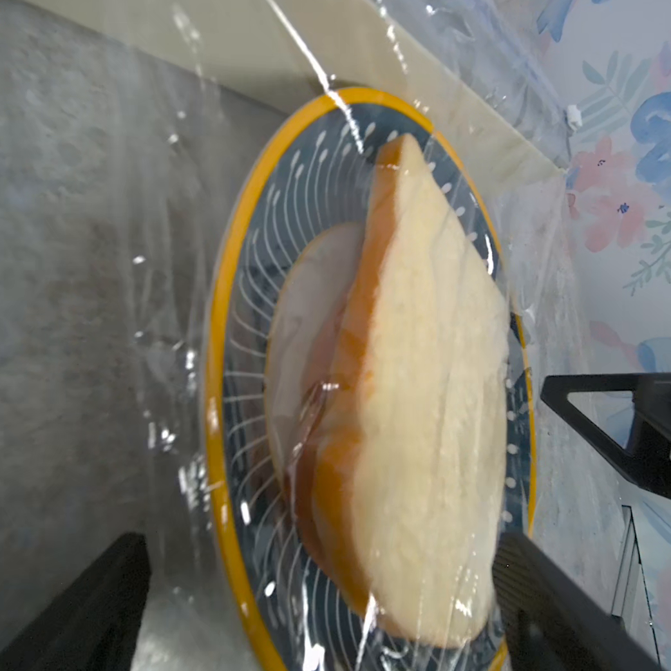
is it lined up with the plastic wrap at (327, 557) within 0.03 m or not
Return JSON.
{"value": true}
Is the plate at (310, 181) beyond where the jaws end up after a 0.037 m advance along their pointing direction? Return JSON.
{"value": true}
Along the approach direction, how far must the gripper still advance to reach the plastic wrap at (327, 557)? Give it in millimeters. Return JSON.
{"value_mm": 8}
